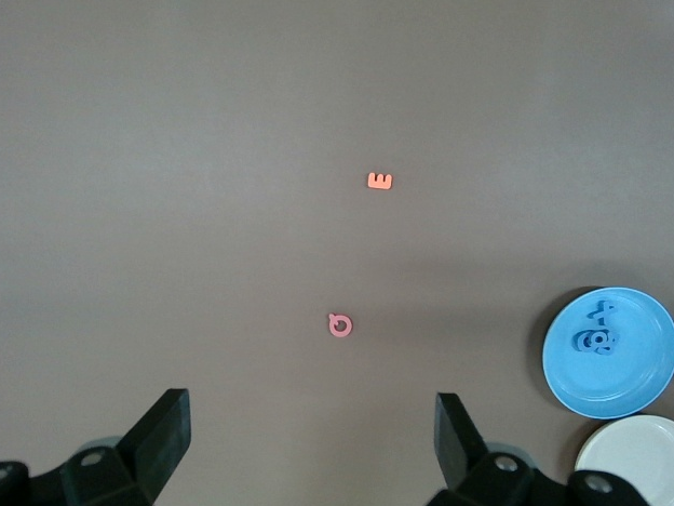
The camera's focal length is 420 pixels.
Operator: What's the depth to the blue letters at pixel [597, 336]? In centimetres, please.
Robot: 60.7
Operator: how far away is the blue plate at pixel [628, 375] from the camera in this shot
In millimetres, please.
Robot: 620
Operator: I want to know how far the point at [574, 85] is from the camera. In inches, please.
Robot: 22.8
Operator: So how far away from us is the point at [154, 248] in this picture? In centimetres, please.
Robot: 60.4
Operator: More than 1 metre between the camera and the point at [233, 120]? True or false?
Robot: False.
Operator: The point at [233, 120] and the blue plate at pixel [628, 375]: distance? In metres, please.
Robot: 0.690
